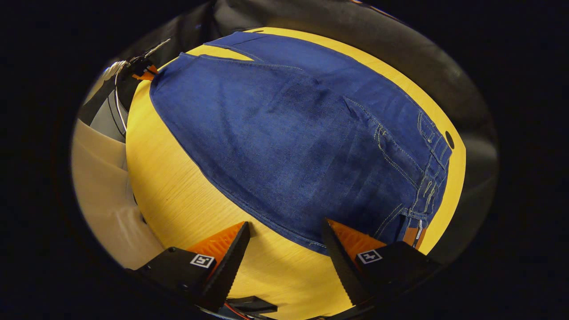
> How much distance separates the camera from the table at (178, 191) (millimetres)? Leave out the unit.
152
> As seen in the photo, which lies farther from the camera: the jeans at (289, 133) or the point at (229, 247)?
jeans at (289, 133)
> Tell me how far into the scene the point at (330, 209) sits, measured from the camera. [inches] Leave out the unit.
5.6
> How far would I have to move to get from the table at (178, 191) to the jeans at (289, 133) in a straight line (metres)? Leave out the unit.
0.172
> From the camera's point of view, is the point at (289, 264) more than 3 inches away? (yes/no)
yes
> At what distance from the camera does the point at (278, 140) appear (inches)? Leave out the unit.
6.3
